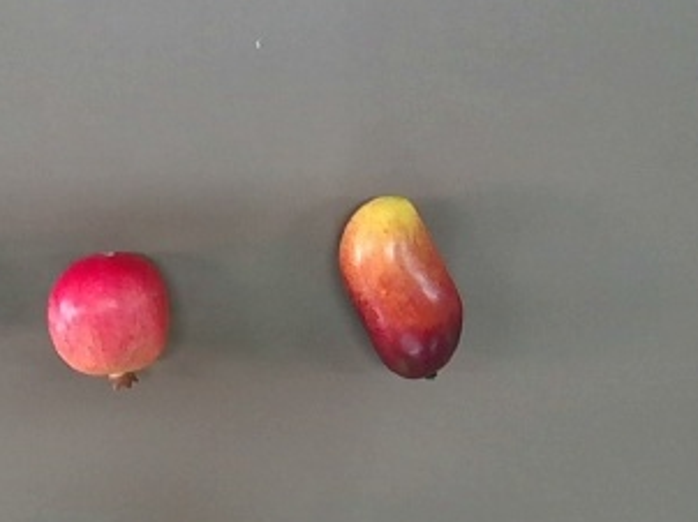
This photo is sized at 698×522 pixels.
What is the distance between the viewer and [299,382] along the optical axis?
623 mm

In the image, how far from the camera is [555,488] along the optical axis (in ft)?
2.22

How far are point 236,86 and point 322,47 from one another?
58mm

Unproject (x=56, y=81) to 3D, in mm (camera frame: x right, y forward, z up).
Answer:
(-182, 539, 112)

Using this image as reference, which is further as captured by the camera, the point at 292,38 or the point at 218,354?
the point at 218,354

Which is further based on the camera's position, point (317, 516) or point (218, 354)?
point (317, 516)

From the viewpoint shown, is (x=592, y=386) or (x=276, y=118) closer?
(x=276, y=118)

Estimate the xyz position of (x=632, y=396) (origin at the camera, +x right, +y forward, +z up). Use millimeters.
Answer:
(195, 661, -94)

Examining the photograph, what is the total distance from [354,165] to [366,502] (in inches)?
9.78

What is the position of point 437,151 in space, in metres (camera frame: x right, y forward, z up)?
(0.055, 0.587, 0.071)

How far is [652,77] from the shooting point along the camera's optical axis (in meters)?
0.59

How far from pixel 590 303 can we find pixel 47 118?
0.38 meters

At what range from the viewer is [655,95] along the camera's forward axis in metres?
0.59

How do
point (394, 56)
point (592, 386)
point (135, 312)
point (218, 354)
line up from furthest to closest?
point (592, 386)
point (218, 354)
point (394, 56)
point (135, 312)

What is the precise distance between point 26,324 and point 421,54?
31.3cm

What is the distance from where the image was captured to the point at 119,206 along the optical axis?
56.8 centimetres

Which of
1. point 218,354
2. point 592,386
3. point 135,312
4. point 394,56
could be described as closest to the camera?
point 135,312

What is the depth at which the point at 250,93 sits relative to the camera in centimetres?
55.9

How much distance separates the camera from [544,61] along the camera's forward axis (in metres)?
0.58

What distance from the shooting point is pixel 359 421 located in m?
0.64

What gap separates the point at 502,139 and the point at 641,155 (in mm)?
92

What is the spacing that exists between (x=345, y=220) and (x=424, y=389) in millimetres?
135

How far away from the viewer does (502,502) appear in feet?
2.21
